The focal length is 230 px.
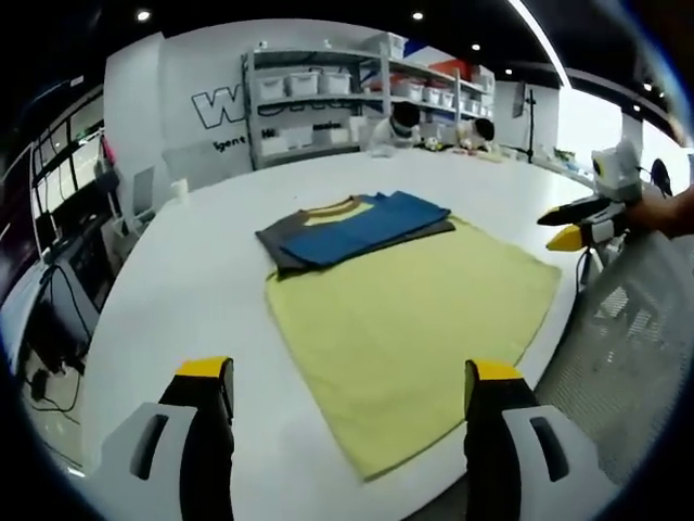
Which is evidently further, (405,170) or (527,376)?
(405,170)

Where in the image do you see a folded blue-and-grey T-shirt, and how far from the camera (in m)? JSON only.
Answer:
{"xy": [354, 227], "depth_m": 0.381}

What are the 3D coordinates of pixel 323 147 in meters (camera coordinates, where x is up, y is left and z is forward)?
(1.157, 0.283, 2.160)

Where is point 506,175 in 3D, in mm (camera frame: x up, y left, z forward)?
(374, -691, 802)

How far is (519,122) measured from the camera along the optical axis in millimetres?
3262

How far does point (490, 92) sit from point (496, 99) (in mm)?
762

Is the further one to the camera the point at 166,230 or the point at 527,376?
the point at 166,230

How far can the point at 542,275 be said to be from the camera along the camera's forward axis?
25.1 centimetres

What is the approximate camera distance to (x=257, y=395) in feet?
0.503

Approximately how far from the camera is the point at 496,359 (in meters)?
0.165

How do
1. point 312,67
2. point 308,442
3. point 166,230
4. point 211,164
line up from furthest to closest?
point 312,67
point 211,164
point 166,230
point 308,442

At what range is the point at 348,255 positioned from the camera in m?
0.311

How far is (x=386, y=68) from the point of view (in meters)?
1.951

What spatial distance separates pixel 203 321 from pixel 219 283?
71 millimetres

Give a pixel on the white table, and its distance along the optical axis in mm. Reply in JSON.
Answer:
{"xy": [194, 293], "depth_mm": 261}

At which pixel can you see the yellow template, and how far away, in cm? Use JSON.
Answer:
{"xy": [419, 315], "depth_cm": 22.1}

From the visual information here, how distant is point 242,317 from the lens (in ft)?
0.745

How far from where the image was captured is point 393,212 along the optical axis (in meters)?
0.431

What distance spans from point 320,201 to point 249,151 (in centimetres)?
231.7

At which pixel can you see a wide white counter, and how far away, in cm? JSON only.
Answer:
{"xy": [205, 261], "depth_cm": 32.8}

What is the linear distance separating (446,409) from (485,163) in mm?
1276
